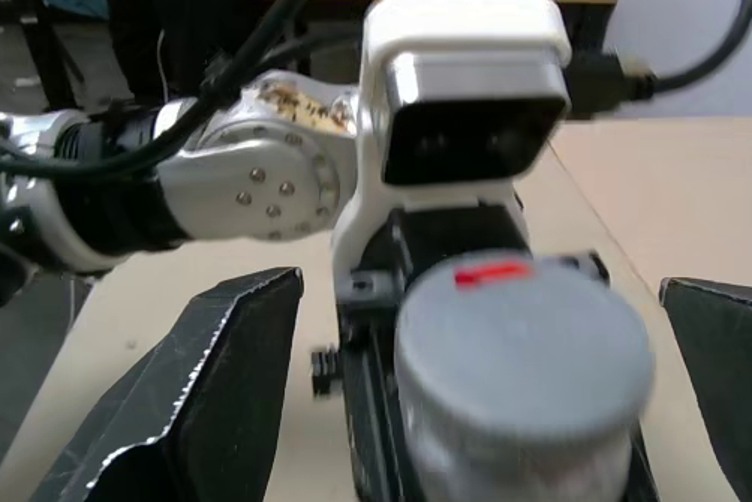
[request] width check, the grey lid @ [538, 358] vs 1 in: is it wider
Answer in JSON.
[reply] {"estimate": true}
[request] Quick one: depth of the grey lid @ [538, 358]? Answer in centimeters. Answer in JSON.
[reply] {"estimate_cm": 9.9}
